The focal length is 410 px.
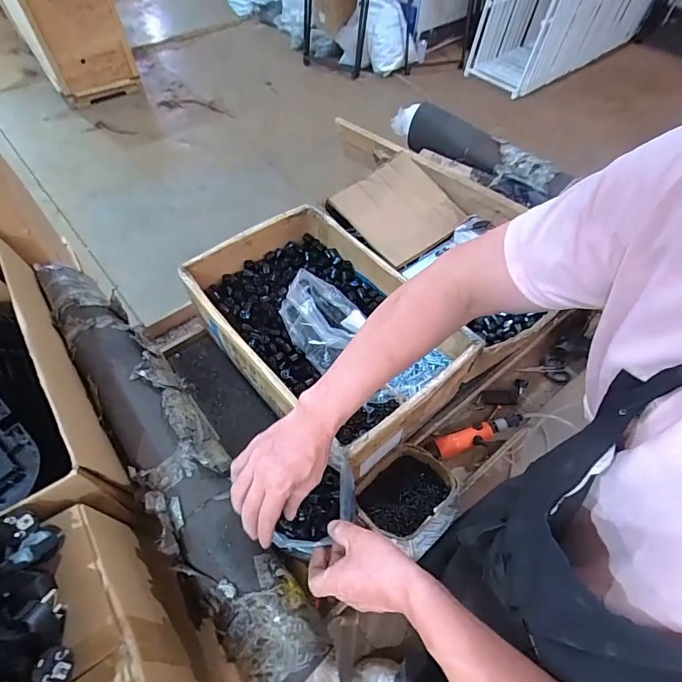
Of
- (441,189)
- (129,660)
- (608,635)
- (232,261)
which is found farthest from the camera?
(441,189)

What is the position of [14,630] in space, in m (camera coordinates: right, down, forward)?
(-0.308, 0.273, 0.389)

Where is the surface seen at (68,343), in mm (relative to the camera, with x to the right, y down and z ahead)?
(-487, 3, 737)

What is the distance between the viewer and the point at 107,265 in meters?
2.383

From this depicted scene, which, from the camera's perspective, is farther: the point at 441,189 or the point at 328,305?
the point at 441,189

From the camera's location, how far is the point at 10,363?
700 millimetres

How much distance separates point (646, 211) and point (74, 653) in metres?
0.654

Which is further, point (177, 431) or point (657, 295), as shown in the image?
point (177, 431)

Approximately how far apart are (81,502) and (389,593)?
39.5 cm

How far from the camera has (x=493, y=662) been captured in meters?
0.364

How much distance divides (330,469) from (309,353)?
0.272 metres

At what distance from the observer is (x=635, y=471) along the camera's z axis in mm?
292

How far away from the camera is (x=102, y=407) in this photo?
676mm

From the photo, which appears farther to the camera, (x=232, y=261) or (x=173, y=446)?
(x=232, y=261)

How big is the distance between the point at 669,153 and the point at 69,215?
2.742 metres

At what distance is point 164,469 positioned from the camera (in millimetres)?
595

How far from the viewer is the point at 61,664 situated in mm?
416

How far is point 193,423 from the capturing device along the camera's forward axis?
0.651m

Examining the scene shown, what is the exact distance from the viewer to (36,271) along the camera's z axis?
820 millimetres

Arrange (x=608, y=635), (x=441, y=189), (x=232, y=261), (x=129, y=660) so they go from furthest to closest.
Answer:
(x=441, y=189) > (x=232, y=261) > (x=129, y=660) > (x=608, y=635)

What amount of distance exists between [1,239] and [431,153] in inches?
39.60

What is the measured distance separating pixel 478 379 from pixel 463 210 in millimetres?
428

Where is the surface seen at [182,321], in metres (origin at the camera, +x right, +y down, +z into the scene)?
(-0.403, -0.050, 1.050)
